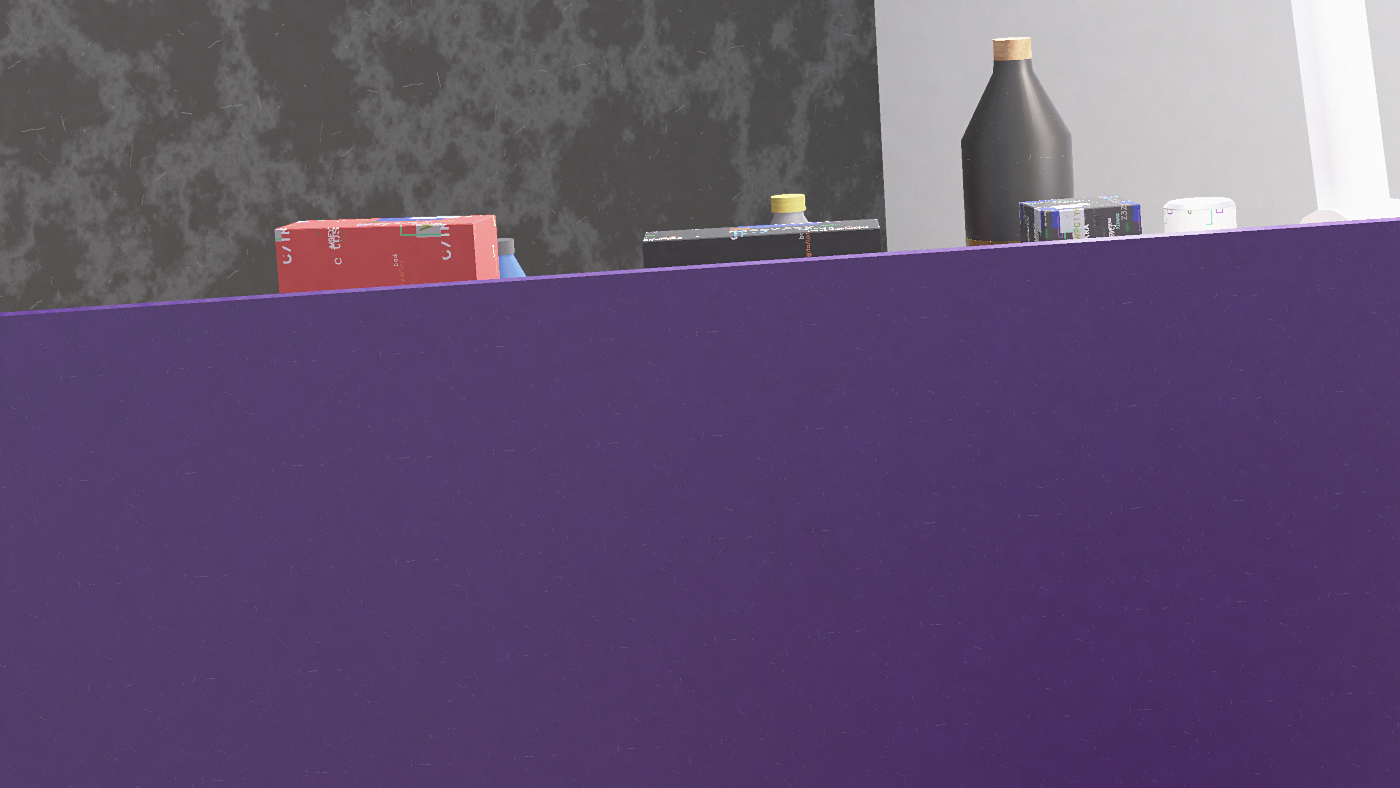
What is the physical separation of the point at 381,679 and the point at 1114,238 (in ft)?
1.92

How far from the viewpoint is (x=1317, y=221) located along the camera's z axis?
3.06 meters

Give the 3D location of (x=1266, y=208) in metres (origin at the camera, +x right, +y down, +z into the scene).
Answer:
(0.977, -0.320, 6.307)

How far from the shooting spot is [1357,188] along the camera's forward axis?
305.0cm

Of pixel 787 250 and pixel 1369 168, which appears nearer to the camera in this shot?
pixel 787 250

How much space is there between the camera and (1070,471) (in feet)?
8.27

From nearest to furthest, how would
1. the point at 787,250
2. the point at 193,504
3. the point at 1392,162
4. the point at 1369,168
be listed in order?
the point at 193,504 < the point at 787,250 < the point at 1369,168 < the point at 1392,162

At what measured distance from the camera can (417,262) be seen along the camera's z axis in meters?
2.85

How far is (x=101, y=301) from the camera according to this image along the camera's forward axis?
581.7cm

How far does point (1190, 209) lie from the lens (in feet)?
11.04

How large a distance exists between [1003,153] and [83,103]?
10.338 ft

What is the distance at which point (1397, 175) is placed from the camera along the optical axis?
239.80 inches

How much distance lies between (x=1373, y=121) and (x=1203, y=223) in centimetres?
33.3

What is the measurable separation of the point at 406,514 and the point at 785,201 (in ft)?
2.67

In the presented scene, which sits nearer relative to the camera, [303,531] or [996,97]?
[303,531]

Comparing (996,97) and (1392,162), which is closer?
(996,97)

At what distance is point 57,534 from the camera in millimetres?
2477

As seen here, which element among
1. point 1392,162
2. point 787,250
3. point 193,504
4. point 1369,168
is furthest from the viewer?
point 1392,162

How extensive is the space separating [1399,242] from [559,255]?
13.150 feet

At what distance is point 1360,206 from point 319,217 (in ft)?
10.72

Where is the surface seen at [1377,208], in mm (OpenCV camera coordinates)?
(566, -155, 3055)

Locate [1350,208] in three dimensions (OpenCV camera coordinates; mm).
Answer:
(543, -155, 3052)

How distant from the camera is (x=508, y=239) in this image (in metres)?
3.41
